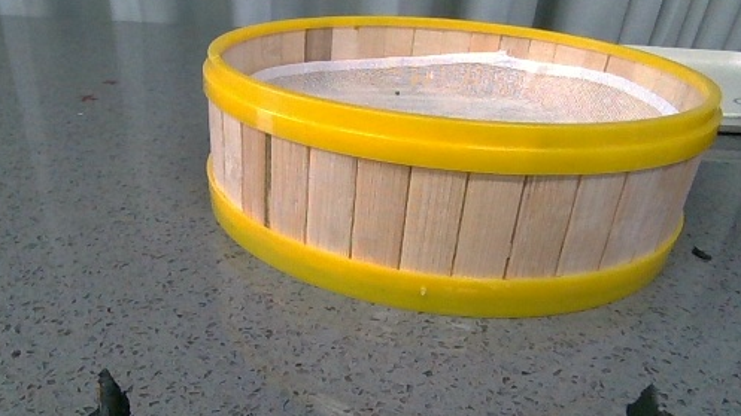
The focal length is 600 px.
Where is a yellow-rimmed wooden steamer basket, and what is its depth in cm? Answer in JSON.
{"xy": [404, 209], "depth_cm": 19.6}
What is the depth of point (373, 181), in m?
0.194
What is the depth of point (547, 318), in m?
0.214
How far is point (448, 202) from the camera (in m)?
0.191
